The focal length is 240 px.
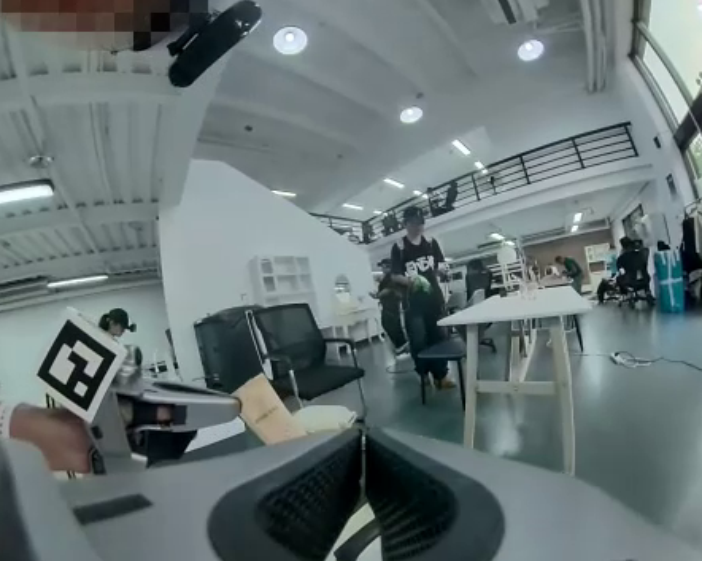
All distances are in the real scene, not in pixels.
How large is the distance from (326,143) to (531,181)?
5433 mm

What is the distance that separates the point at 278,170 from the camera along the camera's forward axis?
23.208 feet

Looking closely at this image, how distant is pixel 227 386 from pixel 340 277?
10.445 feet

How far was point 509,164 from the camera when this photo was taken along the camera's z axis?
4.88 m

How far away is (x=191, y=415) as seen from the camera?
6.83 inches

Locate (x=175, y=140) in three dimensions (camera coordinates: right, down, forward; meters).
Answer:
(-1.375, -1.130, 1.572)

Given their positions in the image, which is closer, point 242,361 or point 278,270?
point 242,361

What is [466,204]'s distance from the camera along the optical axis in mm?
5421

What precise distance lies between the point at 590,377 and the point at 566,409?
4.070 ft

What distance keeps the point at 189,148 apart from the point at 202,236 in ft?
5.03

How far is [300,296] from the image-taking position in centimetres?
404.2

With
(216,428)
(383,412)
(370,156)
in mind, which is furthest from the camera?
(370,156)

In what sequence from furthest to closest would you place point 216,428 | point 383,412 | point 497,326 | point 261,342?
point 497,326, point 261,342, point 383,412, point 216,428

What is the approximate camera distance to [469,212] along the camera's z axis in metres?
5.23

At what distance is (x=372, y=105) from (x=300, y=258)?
443.6 cm

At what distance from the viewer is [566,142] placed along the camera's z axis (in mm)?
3612

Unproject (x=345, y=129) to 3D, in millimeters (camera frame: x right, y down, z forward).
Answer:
(-199, -4184, 6231)

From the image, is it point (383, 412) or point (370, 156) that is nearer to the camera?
point (383, 412)

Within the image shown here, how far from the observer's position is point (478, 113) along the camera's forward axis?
4734mm

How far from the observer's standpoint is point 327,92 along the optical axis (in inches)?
199.49

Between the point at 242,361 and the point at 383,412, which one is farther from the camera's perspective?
the point at 242,361

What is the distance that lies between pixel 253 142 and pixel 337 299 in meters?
4.83

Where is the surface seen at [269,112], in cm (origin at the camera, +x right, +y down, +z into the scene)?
(-198.6, -407.9, 519.0)
